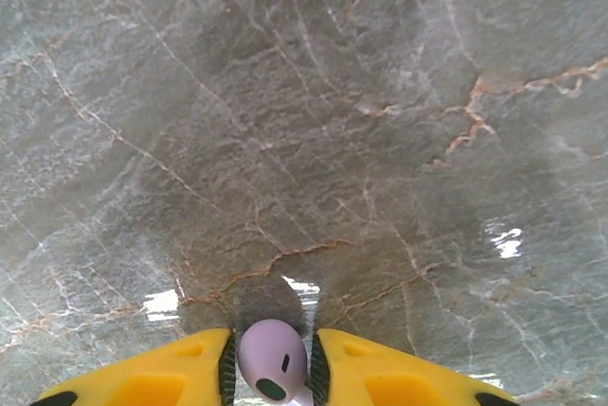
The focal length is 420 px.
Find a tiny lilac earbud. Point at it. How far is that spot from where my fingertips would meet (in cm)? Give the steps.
Where the fingertips would meet: at (274, 347), depth ≈ 9.3 cm
Tiny lilac earbud: at (274, 359), depth ≈ 8.5 cm
Forward = object depth − fingertip depth = 8.5 − 9.3 = -0.8 cm
Right of the fingertips ≈ 0.0 cm
Down from the fingertips ≈ 0.0 cm
Distance = √(forward² + right² + down²) = √((-0.8)² + 0.0² + 0.0²) = 0.8 cm
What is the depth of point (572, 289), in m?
0.08
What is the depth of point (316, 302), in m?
0.09
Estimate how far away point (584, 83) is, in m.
0.07
